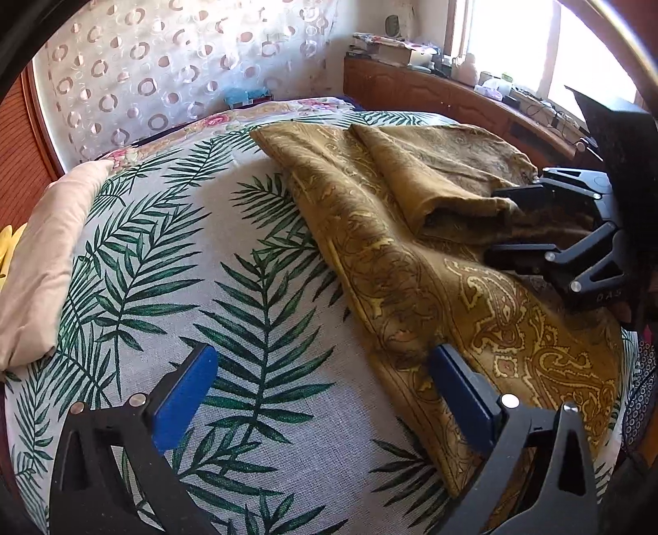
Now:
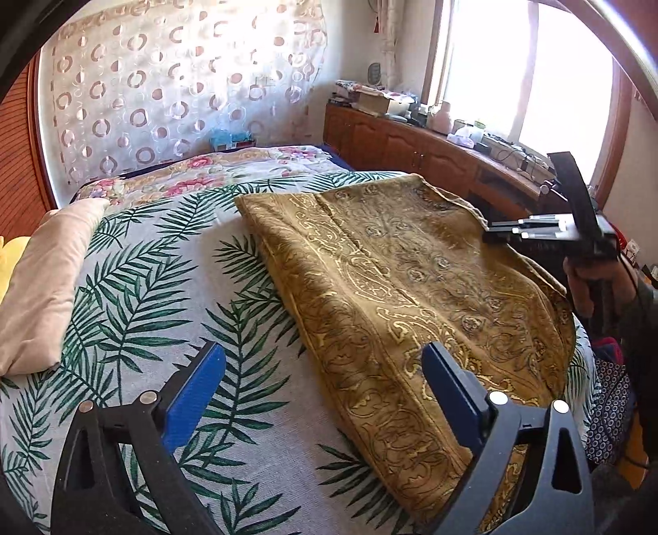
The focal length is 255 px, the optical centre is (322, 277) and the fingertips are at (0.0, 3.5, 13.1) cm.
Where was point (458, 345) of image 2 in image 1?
[533, 309]
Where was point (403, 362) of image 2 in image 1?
[471, 336]
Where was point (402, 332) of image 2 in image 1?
[475, 295]
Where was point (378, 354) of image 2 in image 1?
[445, 327]
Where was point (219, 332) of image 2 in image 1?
[238, 291]
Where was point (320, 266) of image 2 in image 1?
[368, 205]
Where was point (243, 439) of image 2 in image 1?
[273, 437]
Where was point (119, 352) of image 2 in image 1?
[117, 326]
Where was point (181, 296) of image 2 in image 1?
[190, 250]
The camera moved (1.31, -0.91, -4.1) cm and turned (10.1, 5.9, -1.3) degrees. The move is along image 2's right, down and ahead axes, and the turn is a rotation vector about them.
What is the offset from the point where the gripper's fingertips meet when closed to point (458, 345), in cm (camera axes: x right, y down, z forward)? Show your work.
Match in image 1: (533, 309)
Lens distortion: too large to triangulate
Estimated depth ≈ 15.0 cm
Right of the camera ≈ 9.2 cm
Down from the camera ≈ 4.6 cm
Offset = (right, down, depth) - fingertips = (9.2, 4.6, 15.0) - (0.0, 3.5, 13.1) = (9.2, 1.1, 1.9) cm
If I closed now, would that point be between the fingertips? no
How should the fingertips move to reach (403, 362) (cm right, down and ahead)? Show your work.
Match in image 1: (471, 336)
Lens distortion: too large to triangulate
Estimated depth ≈ 13.6 cm
Right of the camera ≈ 4.7 cm
Down from the camera ≈ 4.9 cm
Offset = (right, down, depth) - fingertips = (4.7, 4.9, 13.6) - (0.0, 3.5, 13.1) = (4.7, 1.4, 0.5) cm
If I closed now, would that point be between the fingertips? maybe
